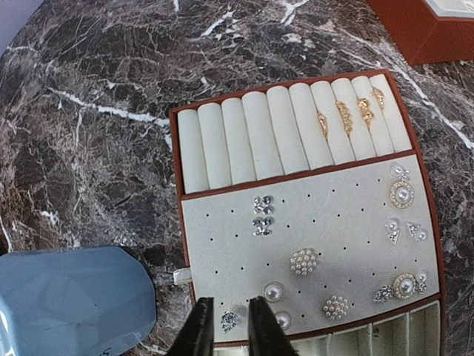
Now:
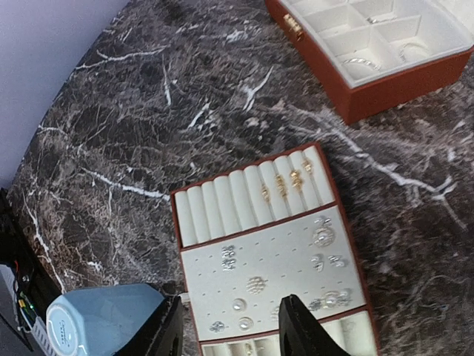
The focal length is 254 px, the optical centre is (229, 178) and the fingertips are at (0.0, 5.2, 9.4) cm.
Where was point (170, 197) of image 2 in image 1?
[170, 118]
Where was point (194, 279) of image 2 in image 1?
[201, 246]
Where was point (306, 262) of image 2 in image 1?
[378, 230]
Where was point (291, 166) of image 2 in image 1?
[356, 93]
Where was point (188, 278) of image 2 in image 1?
[191, 244]
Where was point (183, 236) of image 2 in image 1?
[186, 176]
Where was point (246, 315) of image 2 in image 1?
[283, 306]
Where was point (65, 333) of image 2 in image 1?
out of view
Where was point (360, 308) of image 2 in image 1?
[432, 297]
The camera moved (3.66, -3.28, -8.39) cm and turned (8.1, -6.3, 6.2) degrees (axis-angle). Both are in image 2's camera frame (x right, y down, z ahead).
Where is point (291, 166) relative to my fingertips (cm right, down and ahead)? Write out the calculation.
In image 1: (356, 93)
Lens distortion: too large to triangulate
Depth by eye ≈ 22.5 cm
Right of the camera = (x − centre x) × depth ÷ focal length = (291 − 229) × 22.5 ÷ 254 = 5.5 cm
Down from the camera = (y − centre y) × depth ÷ focal length = (166 − 178) × 22.5 ÷ 254 = -1.1 cm
From the fingertips = (right, down, depth) − fingertips = (5.5, -1.1, 22.5) − (0.0, 5.2, 9.4) = (5.5, -6.3, 13.1) cm
Would the fingertips close on that exact spot? no
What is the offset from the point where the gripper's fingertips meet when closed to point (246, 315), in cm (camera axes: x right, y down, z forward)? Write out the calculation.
In image 1: (283, 306)
Lens distortion: large, but it mostly cancels out here
Without the rotation = (283, 306) rotated by (-8.1, 6.3, -6.2) degrees = (337, 351)
Shift in x = 337 − 246 = 91 px
Pixels from centre = 337 − 229 = 108 px
Depth = (focal length × move right − pixels from centre × move ahead) ÷ shift = (254 × 3.66 − 108 × (-8.39)) ÷ 91 = (929.64 − (-906.12)) ÷ 91 = 1835.76 ÷ 91 = 20.2 cm
Right of the camera ≈ 1.4 cm
Down from the camera ≈ 12.0 cm
From the fingertips = (right, down, depth) − fingertips = (1.4, 12.0, 20.2) − (0.0, 5.2, 9.4) = (1.4, 6.8, 10.8) cm
Would the fingertips close on that exact spot? no
